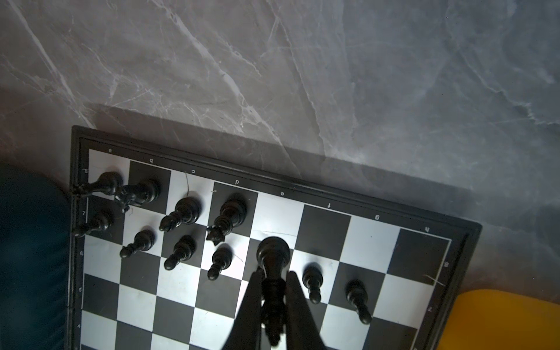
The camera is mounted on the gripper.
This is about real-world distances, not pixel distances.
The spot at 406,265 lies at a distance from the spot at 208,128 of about 185 millimetres.
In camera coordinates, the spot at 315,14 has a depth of 148 millimetres.
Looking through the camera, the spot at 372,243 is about 146 millimetres away.
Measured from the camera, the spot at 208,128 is 168 millimetres away.
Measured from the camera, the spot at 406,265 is 146 millimetres away.
